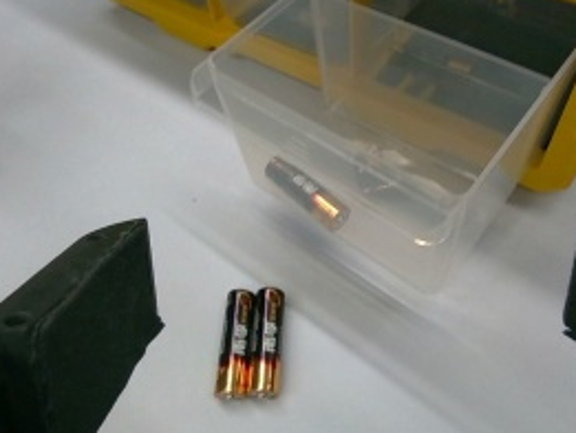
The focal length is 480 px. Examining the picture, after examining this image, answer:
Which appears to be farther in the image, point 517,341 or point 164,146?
point 164,146

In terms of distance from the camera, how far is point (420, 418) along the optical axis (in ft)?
0.654

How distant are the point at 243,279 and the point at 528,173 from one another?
0.512 feet

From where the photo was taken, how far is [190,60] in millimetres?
364

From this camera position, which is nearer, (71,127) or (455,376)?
(455,376)

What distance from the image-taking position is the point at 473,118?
0.687ft

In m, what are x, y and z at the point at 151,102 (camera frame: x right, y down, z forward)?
(-0.095, -0.080, 0.342)

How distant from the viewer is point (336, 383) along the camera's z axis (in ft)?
0.699

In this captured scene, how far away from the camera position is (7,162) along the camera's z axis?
326 millimetres

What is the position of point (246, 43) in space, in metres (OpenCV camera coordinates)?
(-0.017, -0.072, 0.200)

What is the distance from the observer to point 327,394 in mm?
211

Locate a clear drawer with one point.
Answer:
[424, 111]

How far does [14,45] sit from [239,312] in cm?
33.0

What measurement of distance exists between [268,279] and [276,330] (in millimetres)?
33

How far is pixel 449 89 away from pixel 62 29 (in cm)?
34.6

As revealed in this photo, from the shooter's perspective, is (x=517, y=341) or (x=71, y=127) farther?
(x=71, y=127)

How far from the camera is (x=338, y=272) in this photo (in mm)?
245

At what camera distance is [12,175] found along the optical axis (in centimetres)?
31.8
